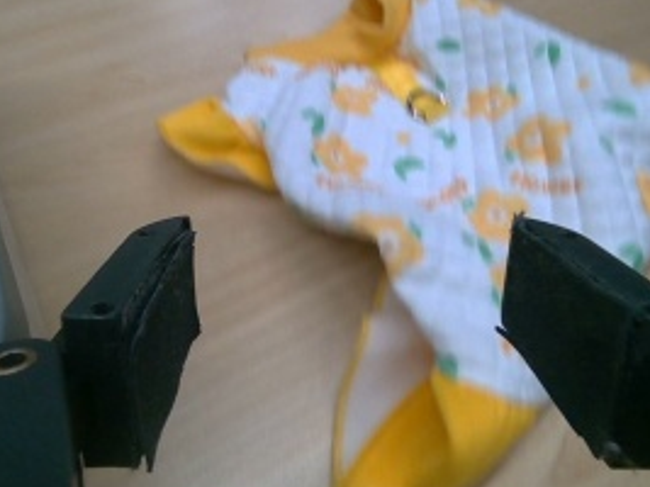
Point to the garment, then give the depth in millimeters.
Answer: <495, 161>, 258 mm
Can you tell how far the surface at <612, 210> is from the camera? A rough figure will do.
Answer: 225 mm
